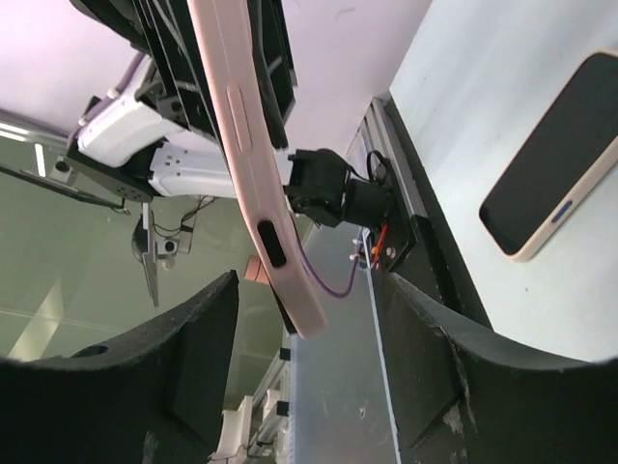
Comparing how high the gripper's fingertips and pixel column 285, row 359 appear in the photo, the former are higher.
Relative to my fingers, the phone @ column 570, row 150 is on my right.
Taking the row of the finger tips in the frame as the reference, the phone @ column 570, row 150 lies above it.
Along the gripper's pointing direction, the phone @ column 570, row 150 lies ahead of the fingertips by 128 millimeters.
